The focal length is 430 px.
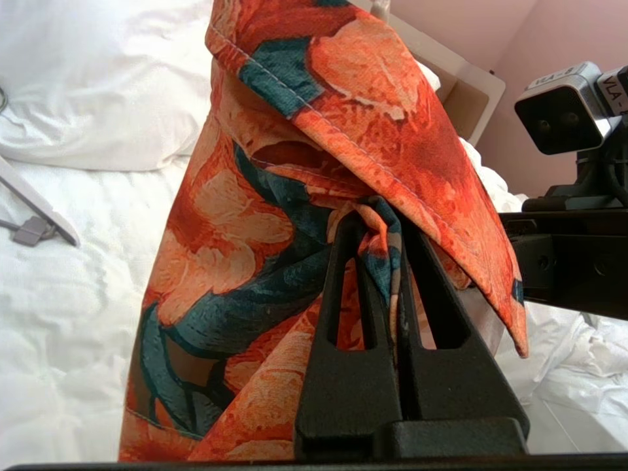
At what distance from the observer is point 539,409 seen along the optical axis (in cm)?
104.6

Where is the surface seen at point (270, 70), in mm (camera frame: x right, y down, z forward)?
(-13, -52, 135)

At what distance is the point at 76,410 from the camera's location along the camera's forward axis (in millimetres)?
472

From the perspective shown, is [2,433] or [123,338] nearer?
[2,433]

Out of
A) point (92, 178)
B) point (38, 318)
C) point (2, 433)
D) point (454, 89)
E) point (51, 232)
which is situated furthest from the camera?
point (454, 89)

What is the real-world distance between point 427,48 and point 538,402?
2.160 metres

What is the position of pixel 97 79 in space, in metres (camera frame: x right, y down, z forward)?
(-0.394, -0.284, 0.797)

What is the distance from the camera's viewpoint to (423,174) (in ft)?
0.431

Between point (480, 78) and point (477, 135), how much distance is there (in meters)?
0.377

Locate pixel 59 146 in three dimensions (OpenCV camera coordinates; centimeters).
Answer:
(-44.7, -15.6, 77.4)

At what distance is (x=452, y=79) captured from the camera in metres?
2.797

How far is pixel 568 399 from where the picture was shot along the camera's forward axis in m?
1.011

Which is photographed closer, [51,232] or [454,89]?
[51,232]

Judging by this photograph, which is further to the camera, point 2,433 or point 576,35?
point 576,35

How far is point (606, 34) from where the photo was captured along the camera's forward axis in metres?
2.280

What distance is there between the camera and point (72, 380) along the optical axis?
1.630 feet

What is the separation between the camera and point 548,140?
0.253 metres

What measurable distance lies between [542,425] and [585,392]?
13.6 centimetres

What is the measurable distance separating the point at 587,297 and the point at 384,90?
15.2 centimetres

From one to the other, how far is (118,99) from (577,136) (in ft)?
2.666

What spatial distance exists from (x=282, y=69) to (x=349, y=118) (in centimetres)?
2.6

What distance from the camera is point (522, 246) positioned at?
20.5 cm

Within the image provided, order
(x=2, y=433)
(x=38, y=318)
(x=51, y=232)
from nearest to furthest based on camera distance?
(x=2, y=433) → (x=38, y=318) → (x=51, y=232)
